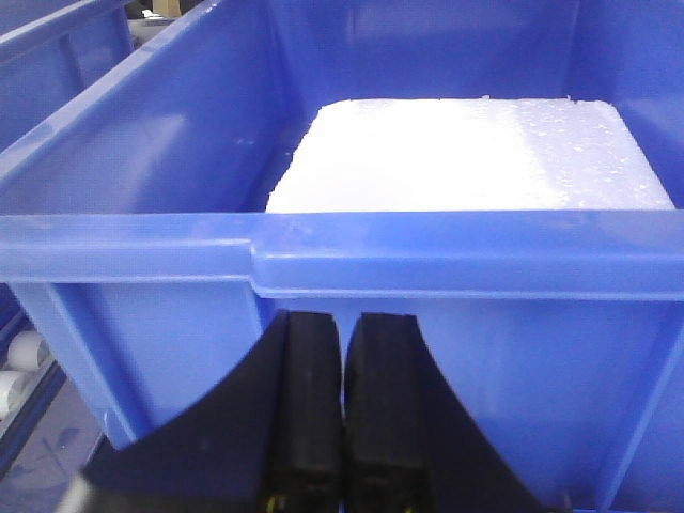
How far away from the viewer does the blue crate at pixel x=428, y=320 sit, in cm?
Looks like 16.0 cm.
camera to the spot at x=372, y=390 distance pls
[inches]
Its depth is about 3.3 in.
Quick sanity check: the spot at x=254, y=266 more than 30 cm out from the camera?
no
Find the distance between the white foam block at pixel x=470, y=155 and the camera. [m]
Maybe 0.376 m.
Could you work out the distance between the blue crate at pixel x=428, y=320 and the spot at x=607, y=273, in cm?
Estimated: 5.0 cm.
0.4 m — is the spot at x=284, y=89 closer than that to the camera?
no
